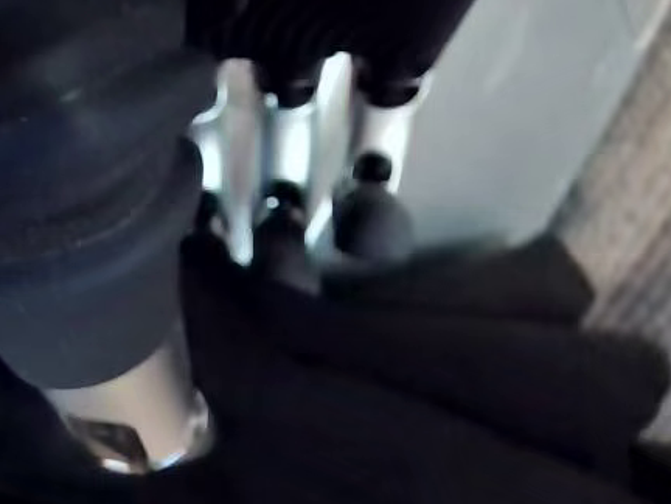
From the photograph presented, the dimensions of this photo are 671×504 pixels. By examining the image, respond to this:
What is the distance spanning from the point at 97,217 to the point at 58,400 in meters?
0.035

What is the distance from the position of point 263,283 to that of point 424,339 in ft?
0.173

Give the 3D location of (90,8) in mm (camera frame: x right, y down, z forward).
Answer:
(-23, -23, 42)

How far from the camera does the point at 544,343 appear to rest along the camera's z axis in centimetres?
16.0

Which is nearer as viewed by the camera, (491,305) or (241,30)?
(241,30)

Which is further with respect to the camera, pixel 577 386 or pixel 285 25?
pixel 577 386

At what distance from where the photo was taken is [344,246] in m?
0.126

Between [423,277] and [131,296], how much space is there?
13.2 centimetres

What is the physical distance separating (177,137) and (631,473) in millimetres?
186

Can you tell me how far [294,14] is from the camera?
0.093 meters

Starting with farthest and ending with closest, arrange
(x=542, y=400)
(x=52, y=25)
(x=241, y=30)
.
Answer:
(x=542, y=400) > (x=241, y=30) > (x=52, y=25)

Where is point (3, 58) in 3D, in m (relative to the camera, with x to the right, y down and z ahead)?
(-0.029, -0.017, 0.038)

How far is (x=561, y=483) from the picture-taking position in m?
0.149

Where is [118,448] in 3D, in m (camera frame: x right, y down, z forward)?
(-0.037, 0.034, 0.077)

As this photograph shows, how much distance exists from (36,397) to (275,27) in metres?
0.088

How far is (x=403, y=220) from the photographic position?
126mm

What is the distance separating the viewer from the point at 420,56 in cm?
11.6

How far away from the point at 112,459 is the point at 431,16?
0.105 metres

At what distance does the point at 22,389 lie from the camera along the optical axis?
0.282 ft

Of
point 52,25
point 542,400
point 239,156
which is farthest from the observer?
point 542,400

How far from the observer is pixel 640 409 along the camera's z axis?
0.566 feet

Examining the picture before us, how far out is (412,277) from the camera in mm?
175

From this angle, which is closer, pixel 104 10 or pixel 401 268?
pixel 104 10
